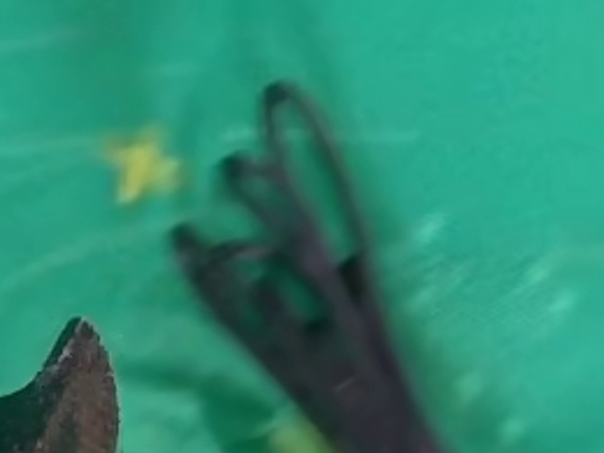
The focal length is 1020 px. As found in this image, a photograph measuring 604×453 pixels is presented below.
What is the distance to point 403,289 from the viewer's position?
194mm

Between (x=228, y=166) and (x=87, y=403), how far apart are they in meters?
0.074

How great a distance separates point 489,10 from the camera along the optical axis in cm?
21.1

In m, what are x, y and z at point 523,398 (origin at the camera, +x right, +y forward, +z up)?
(0.043, 0.191, -0.033)

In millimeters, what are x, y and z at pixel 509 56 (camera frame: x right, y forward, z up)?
(43, 208, 35)

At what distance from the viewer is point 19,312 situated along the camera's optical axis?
18.6 centimetres

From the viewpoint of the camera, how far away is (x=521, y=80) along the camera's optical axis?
0.208m

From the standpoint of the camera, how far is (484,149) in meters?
0.203

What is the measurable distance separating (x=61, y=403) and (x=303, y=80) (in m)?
0.097

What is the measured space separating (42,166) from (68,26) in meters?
0.028

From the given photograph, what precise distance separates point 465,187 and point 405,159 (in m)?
0.013

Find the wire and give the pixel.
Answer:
(310, 279)

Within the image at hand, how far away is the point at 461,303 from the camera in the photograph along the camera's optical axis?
194 mm

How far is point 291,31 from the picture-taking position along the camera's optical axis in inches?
8.05

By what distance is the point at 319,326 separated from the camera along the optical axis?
0.624ft
